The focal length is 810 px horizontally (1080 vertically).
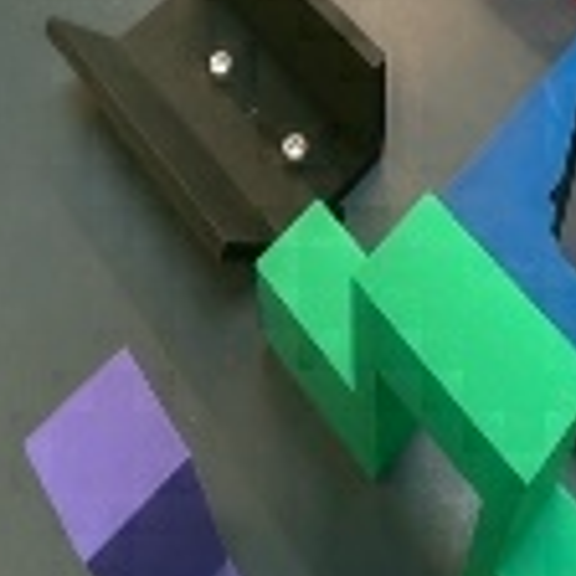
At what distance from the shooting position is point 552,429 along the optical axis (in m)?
0.193

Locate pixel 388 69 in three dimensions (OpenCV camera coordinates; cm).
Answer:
(4.7, -7.7, 36.9)

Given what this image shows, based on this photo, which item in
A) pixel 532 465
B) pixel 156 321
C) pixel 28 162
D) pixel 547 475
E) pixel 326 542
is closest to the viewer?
pixel 532 465

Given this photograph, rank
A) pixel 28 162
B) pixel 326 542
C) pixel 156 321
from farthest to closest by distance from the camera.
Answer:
pixel 28 162 → pixel 156 321 → pixel 326 542

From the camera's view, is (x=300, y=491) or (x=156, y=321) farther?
(x=156, y=321)

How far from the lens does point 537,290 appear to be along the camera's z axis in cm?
28.5

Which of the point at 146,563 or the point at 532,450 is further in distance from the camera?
the point at 146,563

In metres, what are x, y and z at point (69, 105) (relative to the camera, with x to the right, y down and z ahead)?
(-0.100, -0.063, 0.376)

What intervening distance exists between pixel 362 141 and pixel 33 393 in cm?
15.2

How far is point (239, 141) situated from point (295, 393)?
0.091 metres

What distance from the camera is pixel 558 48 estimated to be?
365 millimetres

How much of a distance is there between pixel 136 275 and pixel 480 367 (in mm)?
178

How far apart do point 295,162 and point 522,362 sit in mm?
161

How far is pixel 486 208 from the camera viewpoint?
301 mm

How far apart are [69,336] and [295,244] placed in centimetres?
10.3

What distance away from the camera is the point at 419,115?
1.170 ft

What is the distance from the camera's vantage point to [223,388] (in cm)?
31.6

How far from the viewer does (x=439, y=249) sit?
0.215 meters

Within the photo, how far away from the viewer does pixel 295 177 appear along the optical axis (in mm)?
341

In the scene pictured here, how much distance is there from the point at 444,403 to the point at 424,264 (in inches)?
1.12

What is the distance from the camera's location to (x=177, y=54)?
0.372 meters

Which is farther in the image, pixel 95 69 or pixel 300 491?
pixel 95 69

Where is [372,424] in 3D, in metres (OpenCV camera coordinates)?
(0.028, 0.033, 0.264)
